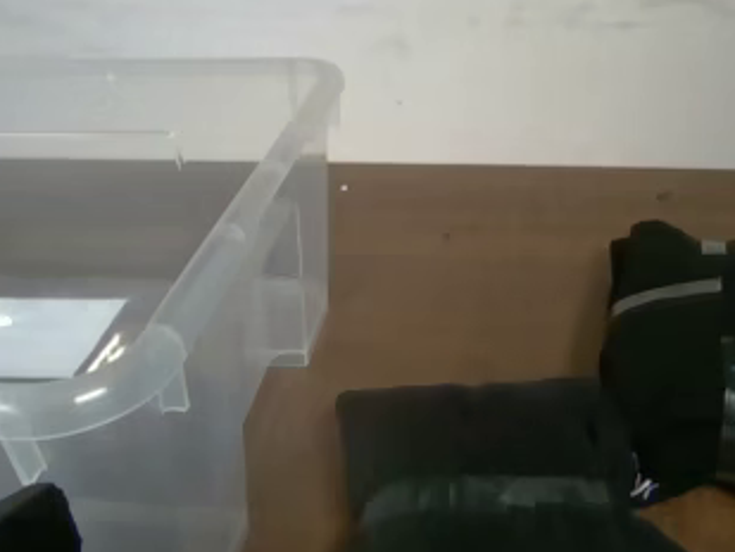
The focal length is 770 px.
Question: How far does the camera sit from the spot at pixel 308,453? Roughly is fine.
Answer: About 36 centimeters.

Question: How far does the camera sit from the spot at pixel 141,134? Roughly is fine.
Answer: About 44 centimeters.

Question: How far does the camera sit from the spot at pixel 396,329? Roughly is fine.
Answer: About 43 centimeters.

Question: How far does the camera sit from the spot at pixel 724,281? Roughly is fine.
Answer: About 35 centimeters.

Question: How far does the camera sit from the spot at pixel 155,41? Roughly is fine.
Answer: About 61 centimeters.

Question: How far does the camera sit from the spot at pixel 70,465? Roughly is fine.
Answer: About 20 centimeters.

